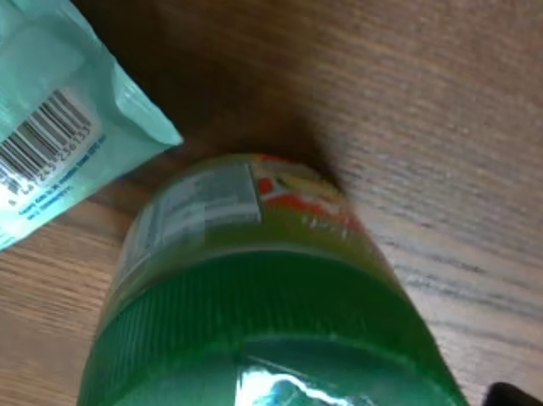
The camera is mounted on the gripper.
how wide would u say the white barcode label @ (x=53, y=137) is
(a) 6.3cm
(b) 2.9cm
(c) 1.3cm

c

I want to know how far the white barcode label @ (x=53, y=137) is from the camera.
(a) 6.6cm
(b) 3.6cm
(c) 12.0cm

c

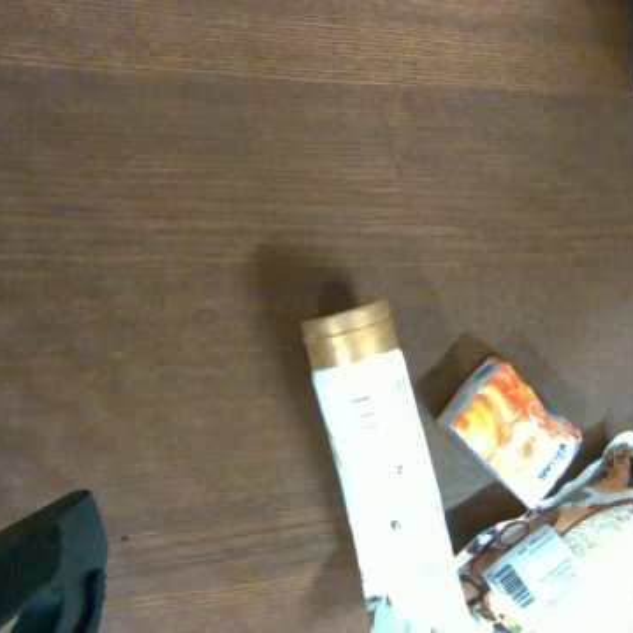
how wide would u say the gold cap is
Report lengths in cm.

2.7cm

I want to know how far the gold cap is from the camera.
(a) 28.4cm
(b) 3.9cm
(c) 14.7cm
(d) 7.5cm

a

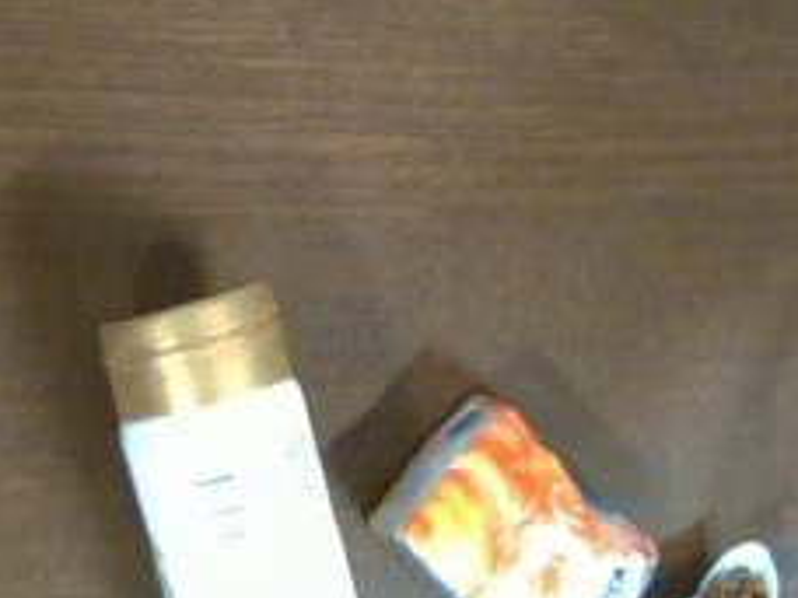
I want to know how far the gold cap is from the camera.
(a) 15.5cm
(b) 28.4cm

b

